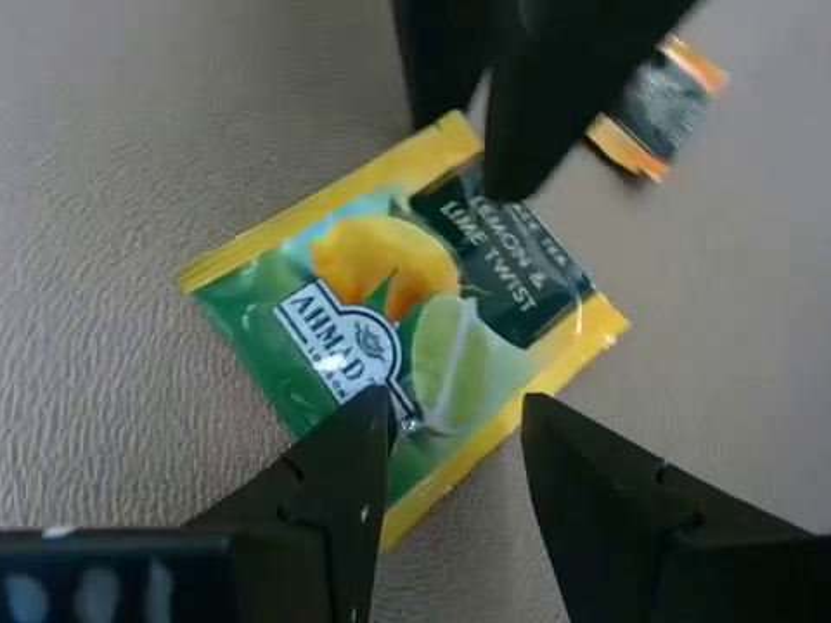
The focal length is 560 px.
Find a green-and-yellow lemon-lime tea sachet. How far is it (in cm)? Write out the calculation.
Position in the image: (407, 286)
Edge pixels: (314, 196), (506, 435)
Apparent size = √((506 − 314)² + (435 − 196)²) = 307 px
Real size ≈ 5.6 cm
Depth = focal length × real size ÷ apparent size = 560 × 5.6 ÷ 307 = 10.2 cm
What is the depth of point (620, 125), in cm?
13.6
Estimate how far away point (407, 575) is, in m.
0.090
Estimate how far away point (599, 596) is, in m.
0.075
